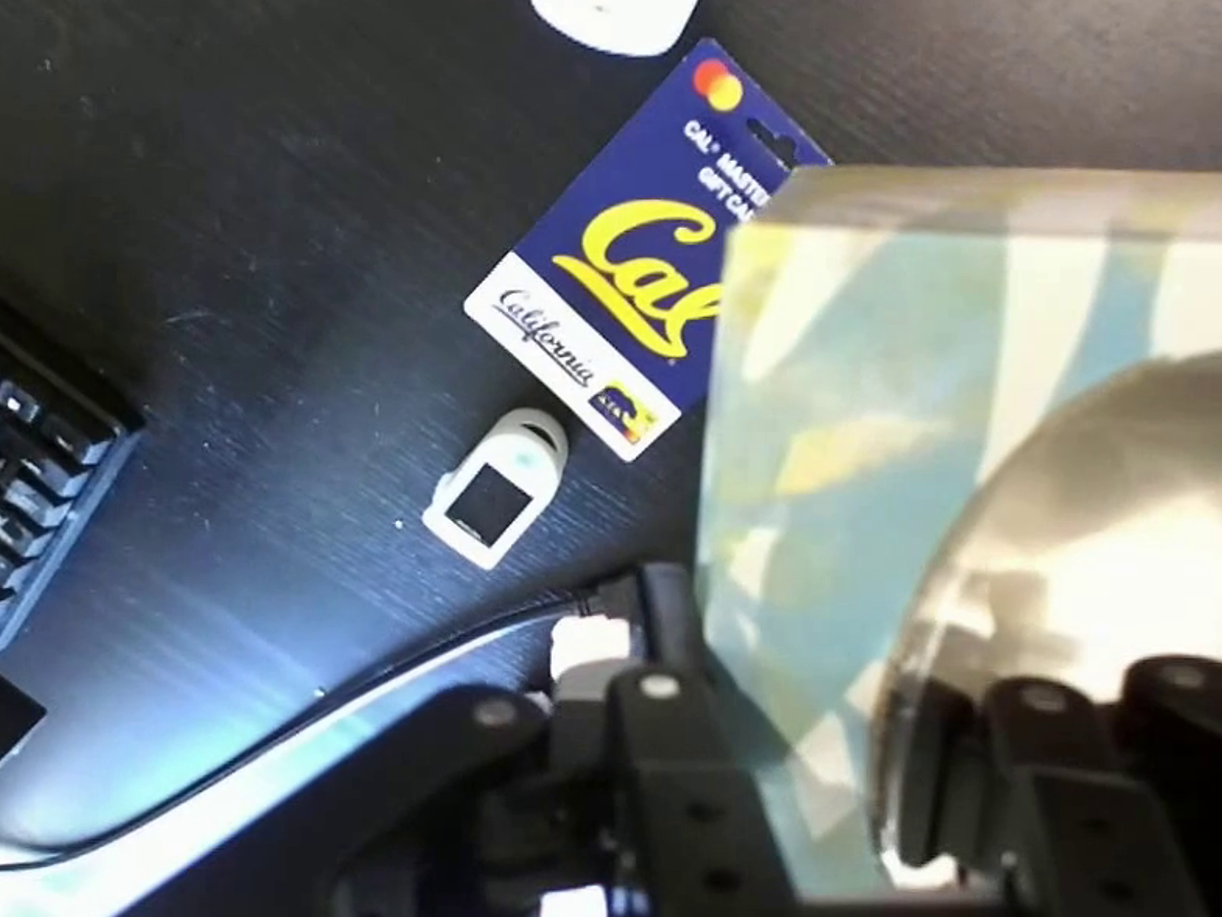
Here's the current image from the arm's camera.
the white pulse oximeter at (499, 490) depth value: 0.449 m
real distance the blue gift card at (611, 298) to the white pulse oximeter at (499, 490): 0.085 m
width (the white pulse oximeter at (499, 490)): 0.035 m
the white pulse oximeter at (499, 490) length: 0.067 m
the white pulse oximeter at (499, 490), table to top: 0.037 m
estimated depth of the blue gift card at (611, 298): 0.438 m
